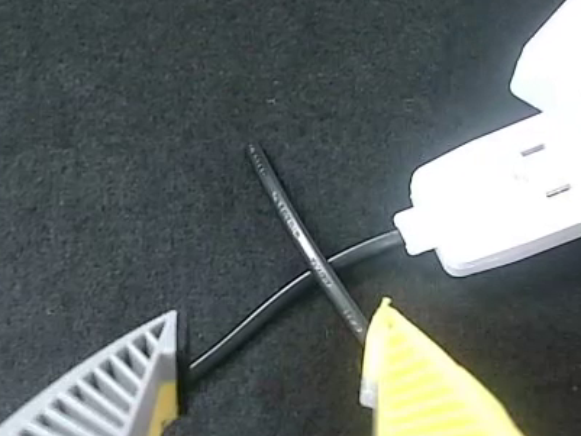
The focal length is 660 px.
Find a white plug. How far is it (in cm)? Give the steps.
Location: (546, 180)
Endpoints: (495, 133), (541, 250)
Size in pixels = sqrt((541 - 495)**2 + (250 - 133)**2) = 126 px
True size ~ 3.1 cm
Distance from the camera = focal length * true size / size in pixels = 660 * 3.1 / 126 = 16.2 cm
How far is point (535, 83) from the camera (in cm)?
18.0
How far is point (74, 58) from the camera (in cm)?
22.0
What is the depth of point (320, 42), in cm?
20.7
